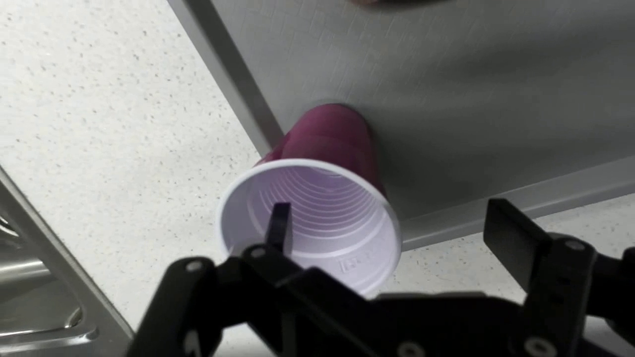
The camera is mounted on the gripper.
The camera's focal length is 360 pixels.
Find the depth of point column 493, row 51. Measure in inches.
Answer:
9.2 inches
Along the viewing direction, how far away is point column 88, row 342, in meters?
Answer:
0.459 meters
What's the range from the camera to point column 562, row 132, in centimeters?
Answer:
25.6 centimeters
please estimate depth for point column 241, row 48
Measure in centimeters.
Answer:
25.3 centimeters
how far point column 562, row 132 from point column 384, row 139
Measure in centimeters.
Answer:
12.4 centimeters
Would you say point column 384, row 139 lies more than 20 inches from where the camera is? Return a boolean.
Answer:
false
